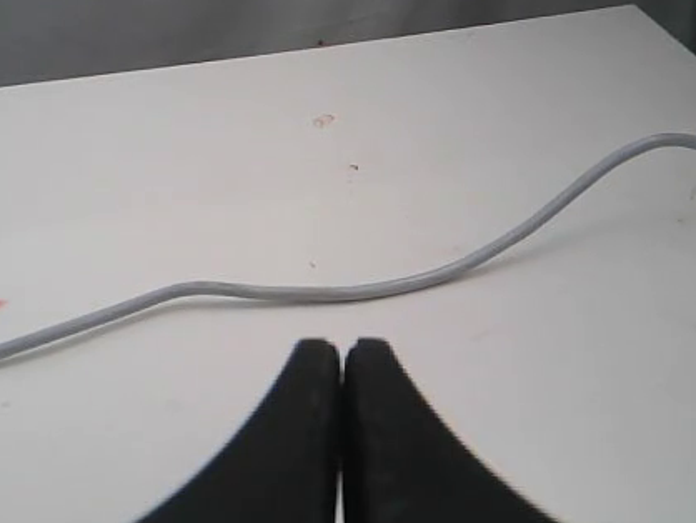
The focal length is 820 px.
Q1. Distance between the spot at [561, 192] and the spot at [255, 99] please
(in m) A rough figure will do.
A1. They're about 0.24 meters apart.

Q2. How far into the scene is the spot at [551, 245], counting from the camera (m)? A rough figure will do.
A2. The camera is 0.44 meters from the spot at [551, 245].

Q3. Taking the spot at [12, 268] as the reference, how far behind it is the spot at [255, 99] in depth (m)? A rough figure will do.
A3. Approximately 0.15 meters.

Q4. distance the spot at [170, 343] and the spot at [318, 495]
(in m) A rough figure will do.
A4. Approximately 0.33 meters.

